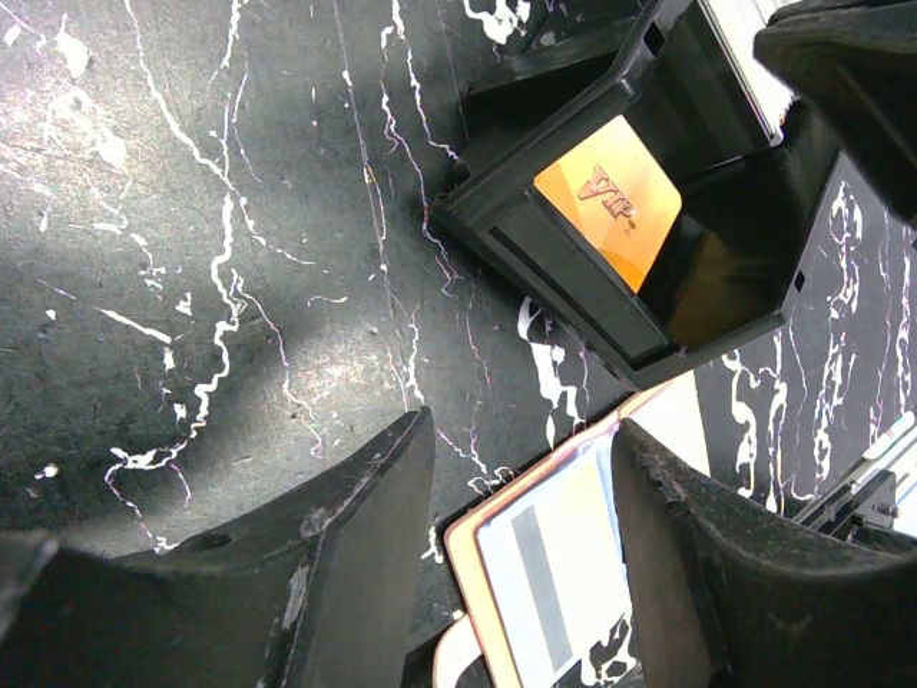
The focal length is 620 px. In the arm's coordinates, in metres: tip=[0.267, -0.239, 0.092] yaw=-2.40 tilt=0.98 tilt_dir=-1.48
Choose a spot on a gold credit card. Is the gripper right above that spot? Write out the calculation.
Gold credit card: pixel (608, 187)
Spot straight below the gripper: (364, 376)
Error right in the picture ≈ 0.088 m
Error up in the picture ≈ 0.065 m
Picture right, in the arm's axes = (cos(yaw), sin(yaw)) = (cos(-2.40), sin(-2.40)) = (-0.737, -0.675)
Picture up, in the arm's axes = (-sin(yaw), cos(yaw)) = (0.675, -0.737)
Move = error right × picture right + error up × picture up = 0.088 × (-0.737, -0.675) + 0.065 × (0.675, -0.737) = (-0.021, -0.107) m
New position = tip + move = (0.267, -0.239) + (-0.021, -0.107) = (0.246, -0.346) m
Length of the move = √((-0.021)² + (-0.107)²) = 0.109 m
Lined up (within 0.02 m)? 0.109 ≥ 0.02, so no
